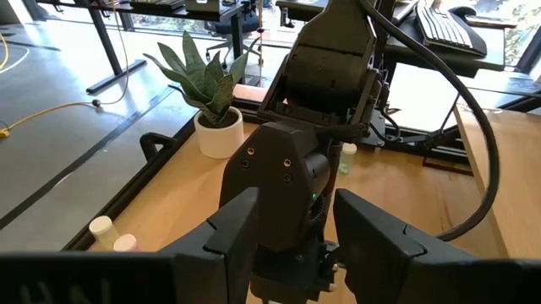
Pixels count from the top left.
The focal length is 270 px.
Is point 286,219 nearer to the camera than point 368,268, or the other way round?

Point 368,268 is closest.

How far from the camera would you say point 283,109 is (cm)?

Roughly 22.5 cm from the viewpoint.

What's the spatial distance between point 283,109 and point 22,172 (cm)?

Estimated: 235.1 cm.

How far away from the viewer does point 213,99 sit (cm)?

I'd say 48.8 cm.

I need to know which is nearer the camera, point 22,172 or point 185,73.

The nearer one is point 185,73.

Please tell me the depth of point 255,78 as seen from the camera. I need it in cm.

Estimated at 267.6 cm.

